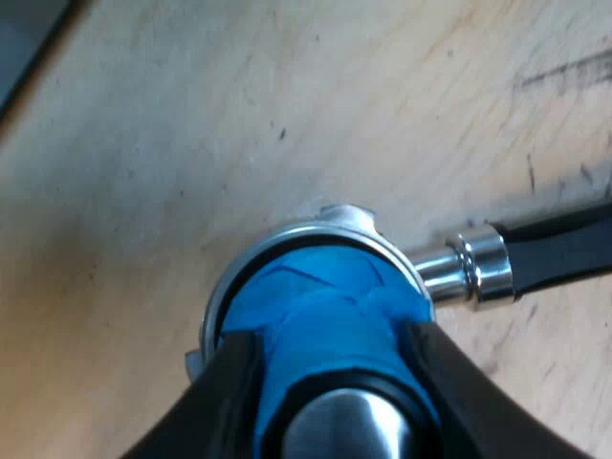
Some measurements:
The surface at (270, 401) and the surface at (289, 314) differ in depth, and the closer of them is the surface at (270, 401).
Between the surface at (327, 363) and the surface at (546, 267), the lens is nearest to the surface at (327, 363).
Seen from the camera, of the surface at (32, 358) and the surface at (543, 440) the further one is the surface at (32, 358).
